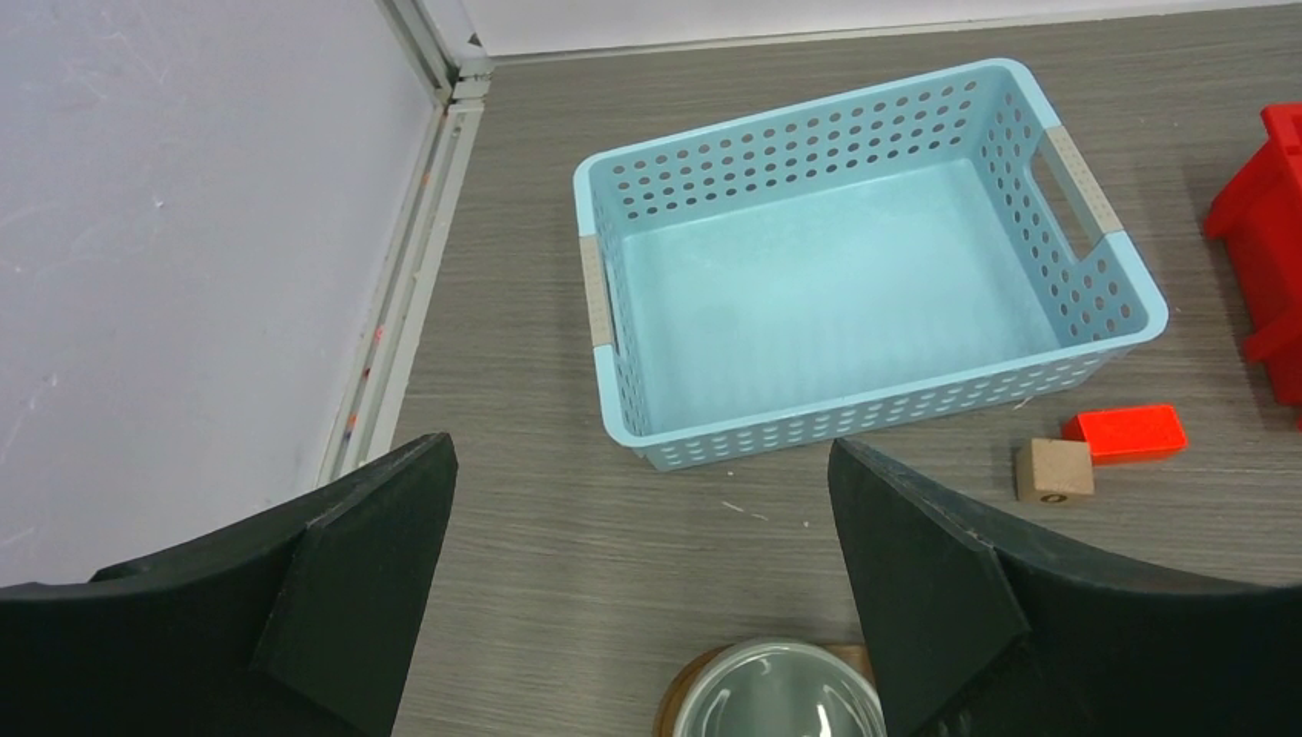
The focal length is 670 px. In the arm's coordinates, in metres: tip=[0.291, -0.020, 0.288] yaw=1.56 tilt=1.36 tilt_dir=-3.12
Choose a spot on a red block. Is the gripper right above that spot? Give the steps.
Red block: at (1136, 433)
Going straight down, the gripper lands at: (720, 616)
Error right in the image ≈ 0.239 m
Error up in the image ≈ 0.085 m
Image right, in the arm's axes = (cos(yaw), sin(yaw)) = (cos(1.56), sin(1.56)) = (0.011, 1.000)
Image up, in the arm's axes = (-sin(yaw), cos(yaw)) = (-1.000, 0.011)
Move = error right × image right + error up × image up = 0.239 × (0.011, 1.000) + 0.085 × (-1.000, 0.011) = (-0.082, 0.240) m
Target = tip + move = (0.291, -0.020) + (-0.082, 0.240) = (0.209, 0.220) m
Distance to move = √((-0.082)² + 0.240²) = 0.254 m
Lined up (within 0.02 m)? 0.254 ≥ 0.02, so no
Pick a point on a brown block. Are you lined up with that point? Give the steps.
Brown block: at (1055, 469)
Going straight down, the gripper lands at: (720, 616)
Error right in the image ≈ 0.190 m
Error up in the image ≈ 0.067 m
Image right, in the arm's axes = (cos(yaw), sin(yaw)) = (cos(1.56), sin(1.56)) = (0.011, 1.000)
Image up, in the arm's axes = (-sin(yaw), cos(yaw)) = (-1.000, 0.011)
Move = error right × image right + error up × image up = 0.190 × (0.011, 1.000) + 0.067 × (-1.000, 0.011) = (-0.065, 0.191) m
Target = tip + move = (0.291, -0.020) + (-0.065, 0.191) = (0.226, 0.171) m
Distance to move = √((-0.065)² + 0.191²) = 0.202 m
Lined up (within 0.02 m)? 0.202 ≥ 0.02, so no
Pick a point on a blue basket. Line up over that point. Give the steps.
Blue basket: at (843, 287)
Going straight down, the gripper lands at: (720, 616)
Error right in the image ≈ 0.098 m
Error up in the image ≈ 0.211 m
Image right, in the arm's axes = (cos(yaw), sin(yaw)) = (cos(1.56), sin(1.56)) = (0.011, 1.000)
Image up, in the arm's axes = (-sin(yaw), cos(yaw)) = (-1.000, 0.011)
Move = error right × image right + error up × image up = 0.098 × (0.011, 1.000) + 0.211 × (-1.000, 0.011) = (-0.210, 0.100) m
Target = tip + move = (0.291, -0.020) + (-0.210, 0.100) = (0.081, 0.080) m
Distance to move = √((-0.210)² + 0.100²) = 0.233 m
Lined up already (within 0.02 m)? 0.233 ≥ 0.02, so no
